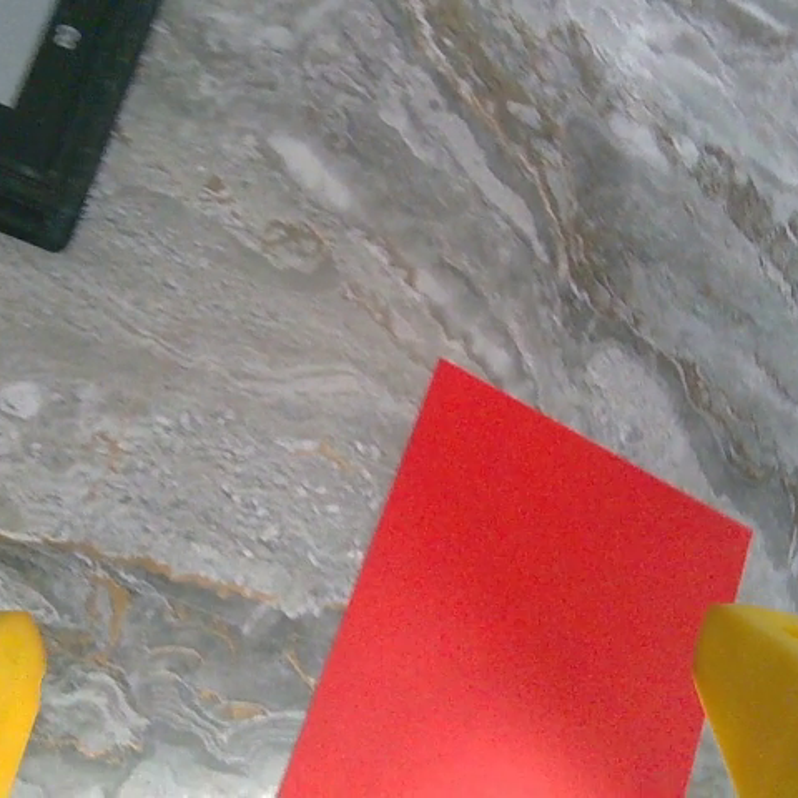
Is the red paper at column 537, row 586 to the gripper's left or to its right?
right
I need the approach-axis distance from the fingertips to the red paper at column 537, row 586. Answer in millimeters. A rough figure will do. Leave out the unit.
131
